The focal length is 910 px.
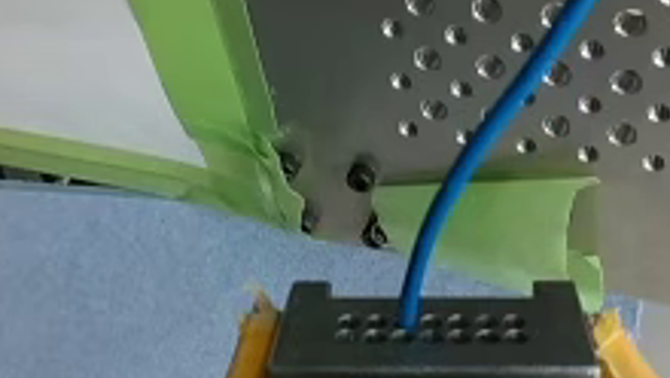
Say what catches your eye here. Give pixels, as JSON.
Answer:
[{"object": "blue cable", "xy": [528, 86]}]

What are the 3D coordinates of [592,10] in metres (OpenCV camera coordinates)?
(0.071, -0.049, 0.250)

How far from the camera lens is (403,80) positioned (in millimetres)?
296

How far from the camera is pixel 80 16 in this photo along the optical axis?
335 mm

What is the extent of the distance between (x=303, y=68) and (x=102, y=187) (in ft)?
0.487

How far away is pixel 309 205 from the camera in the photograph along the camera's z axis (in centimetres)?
35.7

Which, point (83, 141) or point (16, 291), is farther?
point (16, 291)

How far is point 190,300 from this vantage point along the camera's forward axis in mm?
437

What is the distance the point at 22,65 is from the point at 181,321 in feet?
0.468

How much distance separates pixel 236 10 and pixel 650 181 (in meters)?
0.143

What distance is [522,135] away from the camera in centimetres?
29.1

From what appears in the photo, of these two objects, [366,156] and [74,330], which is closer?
[366,156]

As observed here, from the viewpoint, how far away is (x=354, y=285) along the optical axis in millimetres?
401

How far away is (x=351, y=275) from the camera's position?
0.397 meters

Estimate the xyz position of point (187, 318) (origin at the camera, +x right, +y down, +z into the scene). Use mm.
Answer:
(-70, 62, 445)

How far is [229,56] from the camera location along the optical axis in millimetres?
318

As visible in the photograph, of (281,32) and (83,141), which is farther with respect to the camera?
(83,141)

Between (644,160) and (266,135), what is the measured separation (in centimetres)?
13.6
